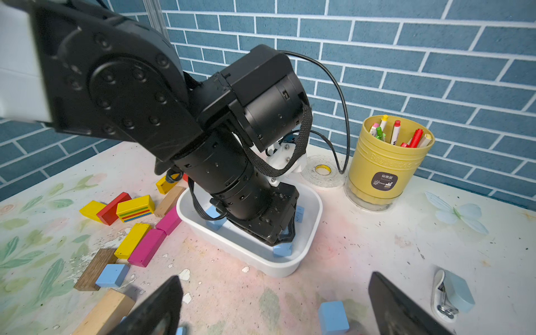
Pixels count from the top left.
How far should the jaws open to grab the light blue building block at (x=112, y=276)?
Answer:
I'd say 3.7 cm.
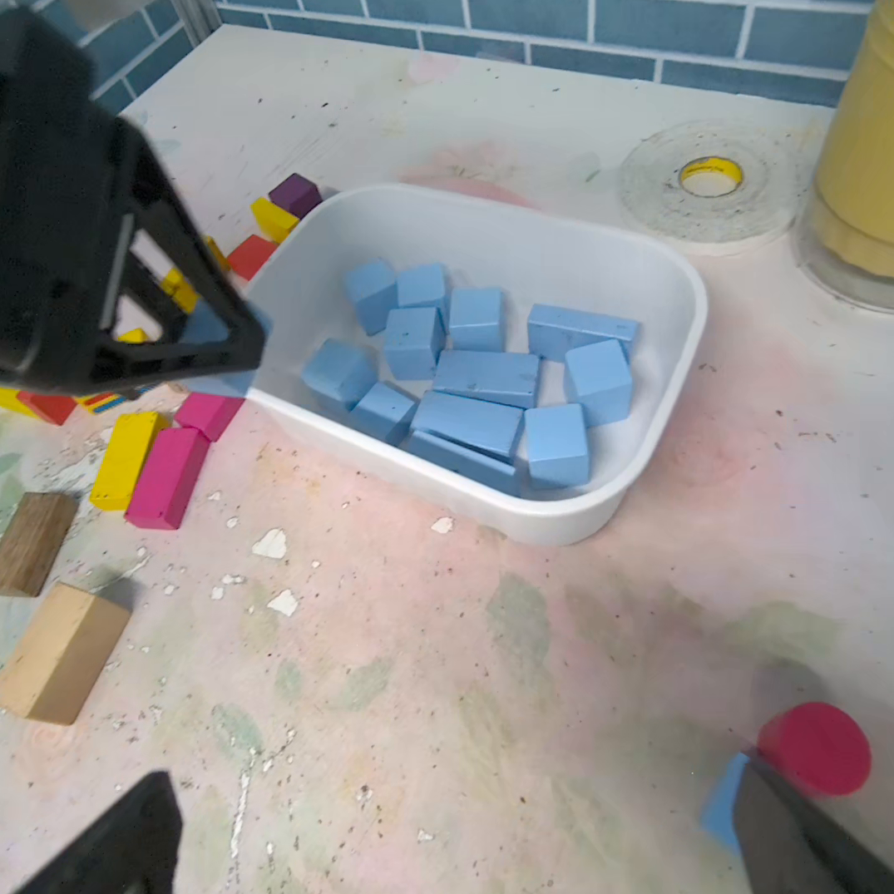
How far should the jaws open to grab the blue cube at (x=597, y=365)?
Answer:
I'd say 3.4 cm.
